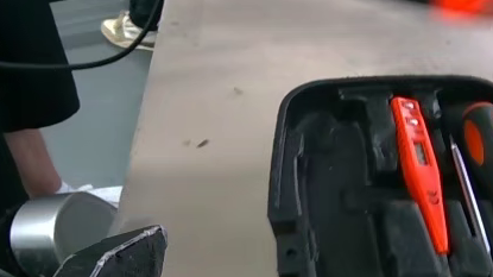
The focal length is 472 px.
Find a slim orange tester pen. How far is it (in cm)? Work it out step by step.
Location: (420, 168)
Opposite edges: (413, 198), (442, 191)
Size in pixels = sqrt((442 - 413)**2 + (198 - 191)**2) = 30 px
True size ~ 1.5 cm
Distance from the camera = focal length * true size / size in pixels = 472 * 1.5 / 30 = 23.6 cm
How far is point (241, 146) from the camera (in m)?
0.276
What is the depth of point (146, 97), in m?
0.310
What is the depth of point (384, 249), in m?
0.214
